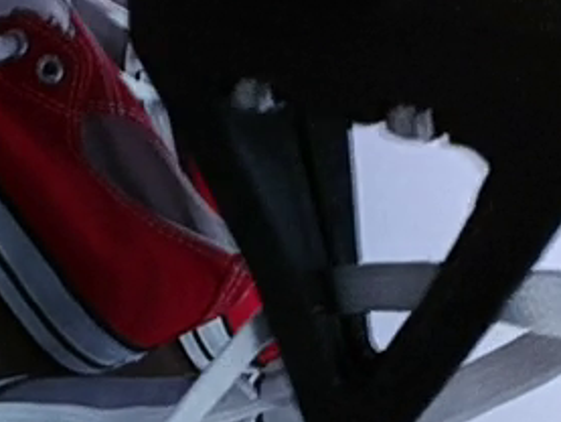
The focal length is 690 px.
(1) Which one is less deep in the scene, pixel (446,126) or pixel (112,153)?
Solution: Pixel (446,126).
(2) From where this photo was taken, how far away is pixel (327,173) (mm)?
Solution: 113 mm.
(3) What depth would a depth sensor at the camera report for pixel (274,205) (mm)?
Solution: 100 mm.
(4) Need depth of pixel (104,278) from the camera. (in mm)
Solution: 221 mm.
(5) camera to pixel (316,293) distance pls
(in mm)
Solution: 106 mm.
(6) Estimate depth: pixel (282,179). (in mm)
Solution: 103 mm.
